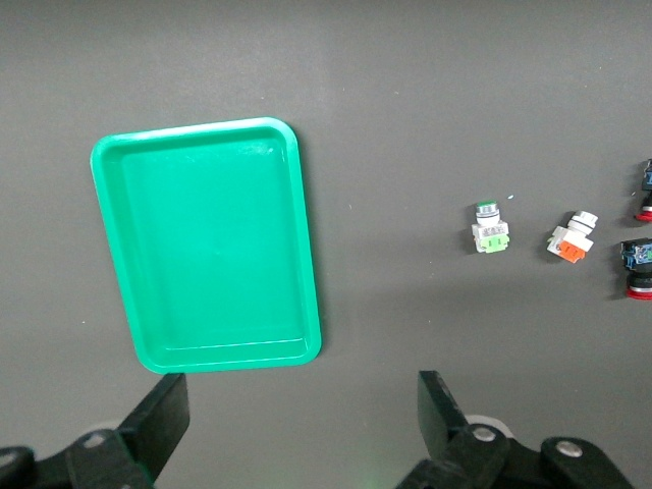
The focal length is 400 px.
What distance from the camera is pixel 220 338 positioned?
0.57m

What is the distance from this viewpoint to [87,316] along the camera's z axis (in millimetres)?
574

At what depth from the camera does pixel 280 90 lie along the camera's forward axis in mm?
488

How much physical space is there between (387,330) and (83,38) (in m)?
0.55

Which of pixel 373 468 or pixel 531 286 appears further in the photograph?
pixel 373 468

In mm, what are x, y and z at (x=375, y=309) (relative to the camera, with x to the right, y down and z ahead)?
(65, 84, 554)

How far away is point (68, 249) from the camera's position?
549 mm

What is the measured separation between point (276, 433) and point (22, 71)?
60.6cm

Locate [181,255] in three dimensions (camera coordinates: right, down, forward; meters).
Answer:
(-0.203, 0.009, 0.544)

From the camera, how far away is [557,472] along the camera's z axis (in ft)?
0.30

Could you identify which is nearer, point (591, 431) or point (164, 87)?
point (164, 87)

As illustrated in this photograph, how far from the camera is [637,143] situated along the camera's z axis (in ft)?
1.60

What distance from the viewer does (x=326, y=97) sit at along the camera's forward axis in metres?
0.49

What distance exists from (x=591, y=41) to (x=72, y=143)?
2.154 feet

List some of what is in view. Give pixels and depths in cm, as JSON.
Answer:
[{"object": "green tray", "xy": [209, 245], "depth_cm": 53.9}, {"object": "pale-green button", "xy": [490, 227], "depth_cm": 49.3}]

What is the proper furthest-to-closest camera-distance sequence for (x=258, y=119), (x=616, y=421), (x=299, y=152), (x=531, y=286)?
(x=616, y=421) > (x=531, y=286) > (x=299, y=152) > (x=258, y=119)

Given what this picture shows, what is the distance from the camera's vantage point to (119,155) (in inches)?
19.87

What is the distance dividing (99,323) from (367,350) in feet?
1.29
